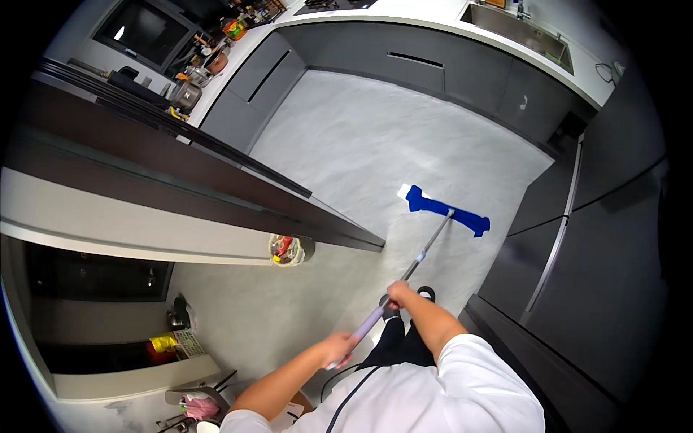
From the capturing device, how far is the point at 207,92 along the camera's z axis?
1414 millimetres

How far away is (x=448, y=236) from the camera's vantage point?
1.269m

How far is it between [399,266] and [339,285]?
577 millimetres

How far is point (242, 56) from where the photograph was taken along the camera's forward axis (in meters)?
1.348

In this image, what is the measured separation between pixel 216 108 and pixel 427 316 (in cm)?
200.9

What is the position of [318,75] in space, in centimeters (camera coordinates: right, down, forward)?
(-18.1, -148.9, 181.1)

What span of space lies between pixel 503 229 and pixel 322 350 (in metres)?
1.263

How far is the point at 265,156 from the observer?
6.120ft

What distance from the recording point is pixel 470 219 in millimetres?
1219

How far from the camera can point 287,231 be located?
520 millimetres

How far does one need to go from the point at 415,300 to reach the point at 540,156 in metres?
1.460

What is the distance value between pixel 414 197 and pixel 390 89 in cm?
95.9

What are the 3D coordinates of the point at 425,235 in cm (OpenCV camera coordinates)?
(56.1, 5.3, 133.3)

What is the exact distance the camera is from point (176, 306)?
6.745 feet

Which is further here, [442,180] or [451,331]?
[442,180]

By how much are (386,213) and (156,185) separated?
4.542 ft

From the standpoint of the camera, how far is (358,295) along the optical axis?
2001 millimetres

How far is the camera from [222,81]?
4.481 feet

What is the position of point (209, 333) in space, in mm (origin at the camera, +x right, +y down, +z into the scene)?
(-1337, 1123, 1847)
